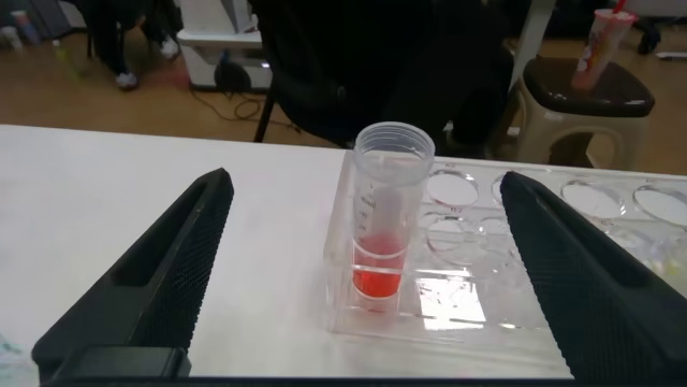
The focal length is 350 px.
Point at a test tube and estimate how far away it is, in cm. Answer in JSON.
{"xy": [394, 146], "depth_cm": 14.4}
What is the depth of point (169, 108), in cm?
180.9
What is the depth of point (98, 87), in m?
1.98
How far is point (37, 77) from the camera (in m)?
2.08
